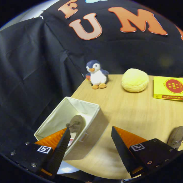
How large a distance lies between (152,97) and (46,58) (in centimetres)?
105.7

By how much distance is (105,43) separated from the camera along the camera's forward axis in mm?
590

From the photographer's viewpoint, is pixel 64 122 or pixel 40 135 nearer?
pixel 40 135

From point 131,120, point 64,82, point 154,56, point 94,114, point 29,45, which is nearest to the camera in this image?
point 94,114

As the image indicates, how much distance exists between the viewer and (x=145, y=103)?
1.233 feet

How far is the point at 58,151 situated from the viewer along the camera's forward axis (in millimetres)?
68

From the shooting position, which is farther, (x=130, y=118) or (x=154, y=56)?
(x=154, y=56)

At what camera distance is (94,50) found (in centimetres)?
71.6

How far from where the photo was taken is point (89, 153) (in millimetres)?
273

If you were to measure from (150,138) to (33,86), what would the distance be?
96.7cm

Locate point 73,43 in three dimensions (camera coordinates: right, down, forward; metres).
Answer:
(-0.188, -0.592, 0.754)

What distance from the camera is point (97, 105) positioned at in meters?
0.271

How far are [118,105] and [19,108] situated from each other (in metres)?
0.816

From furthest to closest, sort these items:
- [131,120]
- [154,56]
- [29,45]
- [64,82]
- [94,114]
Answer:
[64,82] → [29,45] → [154,56] → [131,120] → [94,114]

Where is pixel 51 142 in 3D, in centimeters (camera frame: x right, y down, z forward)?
(-5.3, 7.6, 8.1)

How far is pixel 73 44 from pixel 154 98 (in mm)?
926

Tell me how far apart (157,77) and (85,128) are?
564mm

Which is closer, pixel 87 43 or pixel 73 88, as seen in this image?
pixel 87 43

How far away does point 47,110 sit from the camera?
780 mm

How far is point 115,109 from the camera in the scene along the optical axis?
433 millimetres

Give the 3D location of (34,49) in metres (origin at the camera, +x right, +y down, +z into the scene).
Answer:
(-0.589, -0.510, 0.616)

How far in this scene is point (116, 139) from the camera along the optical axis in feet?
0.343

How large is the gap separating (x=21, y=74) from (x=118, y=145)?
0.879 metres
